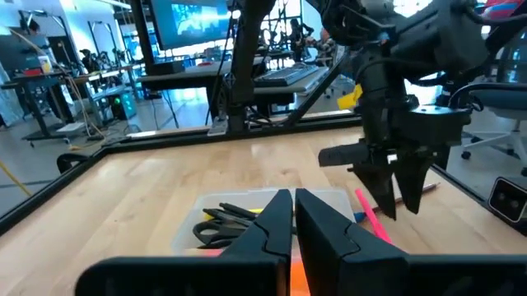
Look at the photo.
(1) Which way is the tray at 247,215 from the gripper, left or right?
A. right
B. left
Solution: B
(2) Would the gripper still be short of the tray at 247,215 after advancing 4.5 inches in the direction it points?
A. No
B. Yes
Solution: B
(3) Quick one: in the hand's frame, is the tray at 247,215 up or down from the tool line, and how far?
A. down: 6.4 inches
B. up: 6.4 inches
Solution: A
